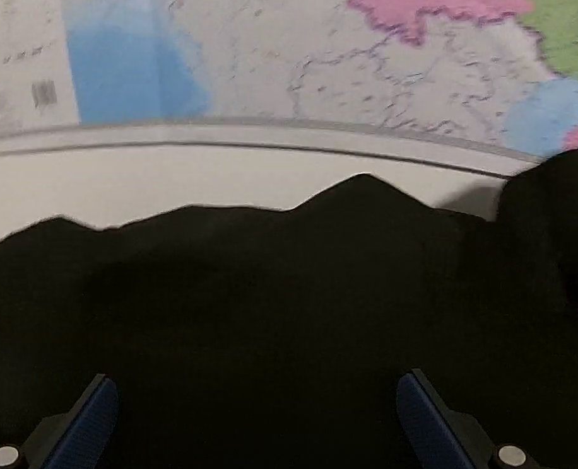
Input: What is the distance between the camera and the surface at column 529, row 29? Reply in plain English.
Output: About 0.169 meters from the camera.
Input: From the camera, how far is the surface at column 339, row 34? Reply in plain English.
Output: Approximately 0.197 meters.
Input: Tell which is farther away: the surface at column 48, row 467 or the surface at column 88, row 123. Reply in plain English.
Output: Looks like the surface at column 88, row 123.
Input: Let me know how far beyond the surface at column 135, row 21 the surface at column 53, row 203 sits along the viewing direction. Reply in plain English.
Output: 0.087 meters more distance.
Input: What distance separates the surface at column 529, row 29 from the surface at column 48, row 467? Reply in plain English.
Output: The distance is about 0.279 meters.
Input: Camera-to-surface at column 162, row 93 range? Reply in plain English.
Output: Depth: 0.230 meters.
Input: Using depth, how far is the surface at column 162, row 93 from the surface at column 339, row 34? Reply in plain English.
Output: My estimate is 0.116 meters.
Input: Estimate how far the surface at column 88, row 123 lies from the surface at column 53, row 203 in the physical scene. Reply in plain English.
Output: My estimate is 0.090 meters.
